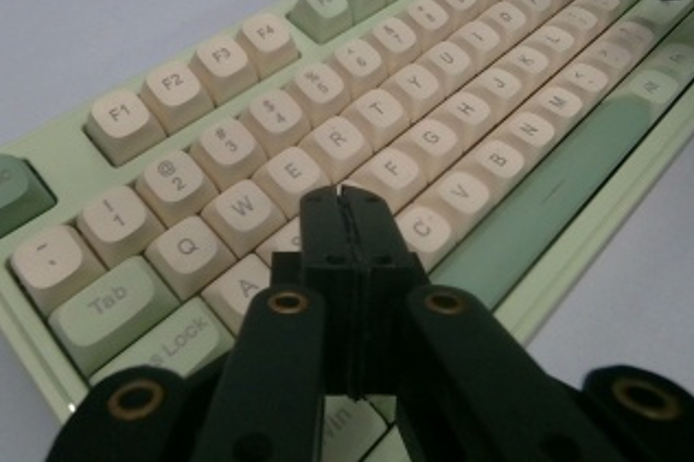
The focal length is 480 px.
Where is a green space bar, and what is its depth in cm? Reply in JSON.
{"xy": [491, 259], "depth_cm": 13.2}
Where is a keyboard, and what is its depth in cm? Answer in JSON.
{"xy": [478, 79], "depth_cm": 16.9}
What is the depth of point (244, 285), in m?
0.12
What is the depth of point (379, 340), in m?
0.07
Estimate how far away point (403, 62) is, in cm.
17.1
